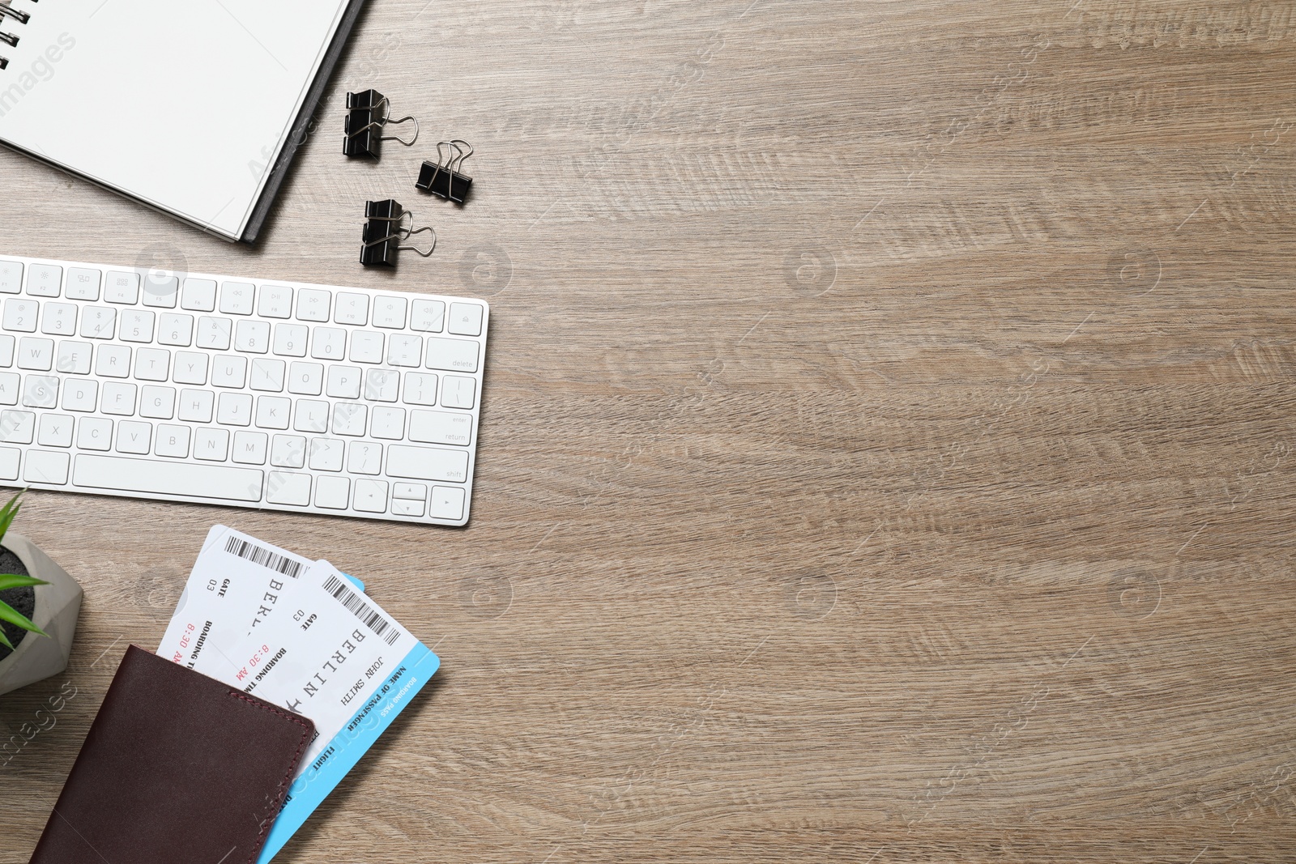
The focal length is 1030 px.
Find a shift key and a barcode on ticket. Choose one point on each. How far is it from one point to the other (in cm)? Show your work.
Shift key: pixel (427, 462), depth ≈ 51.7 cm
Barcode on ticket: pixel (265, 557), depth ≈ 50.6 cm
Difference across the image ≈ 9.0 cm
Depth difference = 51.7 - 50.6 = 1.1 cm
Total distance = √(difference across the image² + depth difference²) = √(9.0² + 1.1²) = 9.1 cm
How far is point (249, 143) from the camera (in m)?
0.52
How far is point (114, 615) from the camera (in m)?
0.51
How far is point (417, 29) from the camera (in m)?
0.54
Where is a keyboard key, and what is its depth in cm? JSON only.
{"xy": [168, 478], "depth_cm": 50.9}
